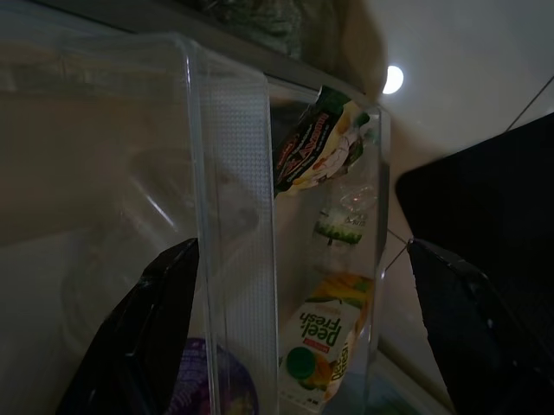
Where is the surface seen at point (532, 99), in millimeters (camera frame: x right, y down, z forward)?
(498, -214, 666)

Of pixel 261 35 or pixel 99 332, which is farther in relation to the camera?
pixel 261 35

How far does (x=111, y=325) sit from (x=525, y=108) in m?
0.832

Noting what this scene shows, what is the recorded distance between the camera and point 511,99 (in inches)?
26.78

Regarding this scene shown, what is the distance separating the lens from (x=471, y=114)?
717 mm

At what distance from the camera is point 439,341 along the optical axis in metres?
0.088

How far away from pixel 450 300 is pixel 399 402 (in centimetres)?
94.6

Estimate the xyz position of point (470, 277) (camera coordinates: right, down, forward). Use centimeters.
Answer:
(4.5, 1.6, 8.0)

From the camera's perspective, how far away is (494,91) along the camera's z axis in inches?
27.06

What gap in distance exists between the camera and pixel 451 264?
0.088 meters

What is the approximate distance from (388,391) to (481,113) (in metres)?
0.699

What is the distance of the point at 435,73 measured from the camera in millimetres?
724

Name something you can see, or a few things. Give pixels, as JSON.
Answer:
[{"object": "juice carton", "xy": [315, 351]}, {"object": "clear divider", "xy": [235, 216]}]

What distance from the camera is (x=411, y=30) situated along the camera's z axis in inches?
28.44

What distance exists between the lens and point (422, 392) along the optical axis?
88.6 centimetres

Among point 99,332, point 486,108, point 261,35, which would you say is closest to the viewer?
point 99,332

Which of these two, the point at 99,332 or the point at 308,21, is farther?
the point at 308,21

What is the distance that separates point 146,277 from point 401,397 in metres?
0.974
